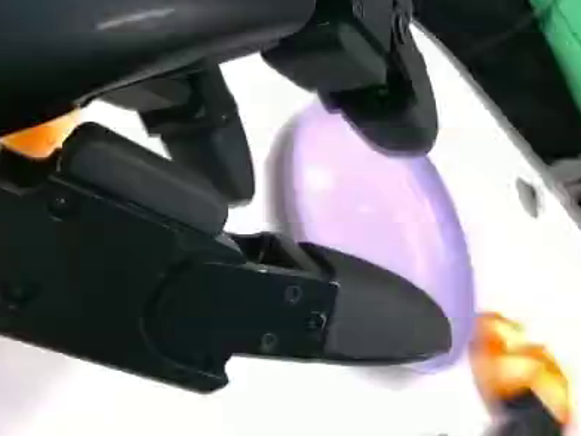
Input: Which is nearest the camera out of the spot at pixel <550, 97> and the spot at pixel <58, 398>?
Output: The spot at pixel <58, 398>
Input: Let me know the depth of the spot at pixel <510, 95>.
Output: Approximately 0.949 meters
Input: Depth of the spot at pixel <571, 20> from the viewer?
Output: Approximately 0.875 meters
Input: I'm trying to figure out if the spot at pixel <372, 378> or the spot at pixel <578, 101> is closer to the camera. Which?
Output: The spot at pixel <372, 378>
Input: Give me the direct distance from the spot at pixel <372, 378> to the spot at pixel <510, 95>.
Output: Approximately 0.736 meters
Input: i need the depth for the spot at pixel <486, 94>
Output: Approximately 0.957 meters
